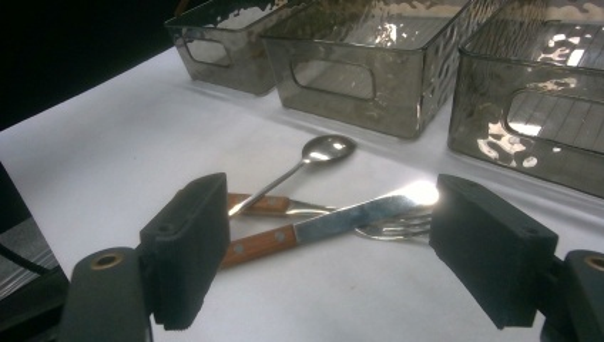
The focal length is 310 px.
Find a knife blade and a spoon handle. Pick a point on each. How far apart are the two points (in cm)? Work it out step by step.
Knife blade: at (248, 248), depth ≈ 19.3 cm
Spoon handle: at (235, 210), depth ≈ 22.2 cm
Difference across the image ≈ 2.5 cm
Depth difference = 22.2 − 19.3 = 2.9 cm
Total distance = √(difference across the image² + depth difference²) = √(2.5² + 2.9²) = 3.8 cm
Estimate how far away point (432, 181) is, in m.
0.218
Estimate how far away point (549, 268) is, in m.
0.066
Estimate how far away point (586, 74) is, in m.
0.147
